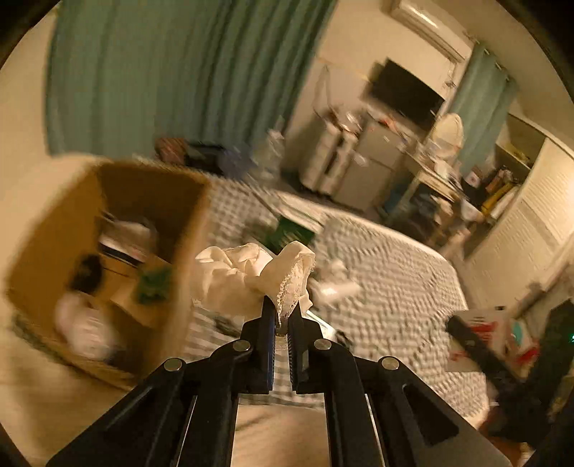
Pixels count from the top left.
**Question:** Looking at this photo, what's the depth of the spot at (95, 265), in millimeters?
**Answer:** 275 mm.

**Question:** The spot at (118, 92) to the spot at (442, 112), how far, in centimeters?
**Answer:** 254.1 cm.

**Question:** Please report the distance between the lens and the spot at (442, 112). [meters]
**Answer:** 1.429 m.

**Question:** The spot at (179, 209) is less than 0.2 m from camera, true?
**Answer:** No.

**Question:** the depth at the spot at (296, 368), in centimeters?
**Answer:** 7.4 cm.

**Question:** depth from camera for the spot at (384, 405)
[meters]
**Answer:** 0.052 m.

